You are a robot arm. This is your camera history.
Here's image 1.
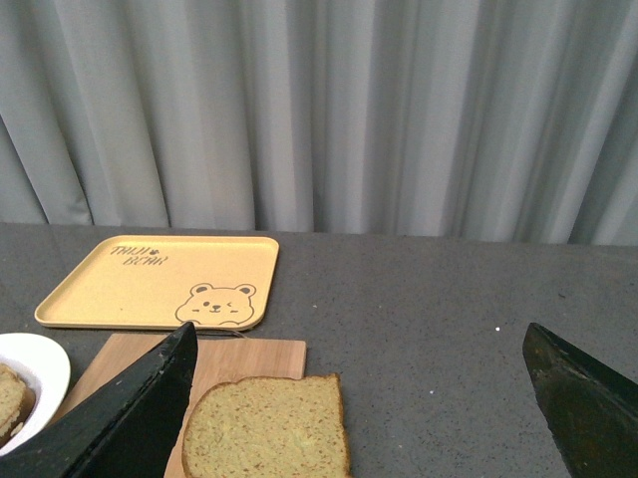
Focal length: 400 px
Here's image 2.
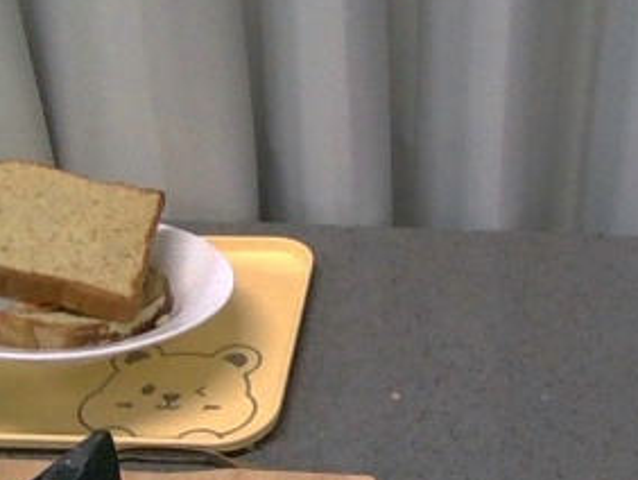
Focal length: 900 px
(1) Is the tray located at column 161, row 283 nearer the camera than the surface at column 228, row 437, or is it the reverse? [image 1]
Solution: The surface at column 228, row 437
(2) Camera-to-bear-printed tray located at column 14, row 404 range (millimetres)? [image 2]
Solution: 543 millimeters
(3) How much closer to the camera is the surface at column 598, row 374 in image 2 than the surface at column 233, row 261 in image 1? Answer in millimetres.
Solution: 91 millimeters
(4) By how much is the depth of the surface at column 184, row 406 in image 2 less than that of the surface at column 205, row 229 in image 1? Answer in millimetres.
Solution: 202 millimeters
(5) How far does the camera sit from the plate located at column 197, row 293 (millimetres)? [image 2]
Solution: 563 millimeters
